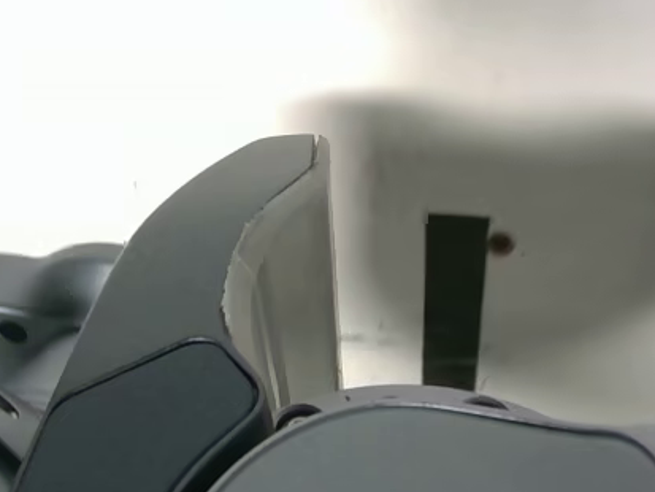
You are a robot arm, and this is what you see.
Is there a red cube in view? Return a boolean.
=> False
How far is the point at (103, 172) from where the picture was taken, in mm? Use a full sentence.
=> The point at (103, 172) appears at a camera distance of 214 mm.
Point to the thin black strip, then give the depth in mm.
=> (457, 299), 215 mm
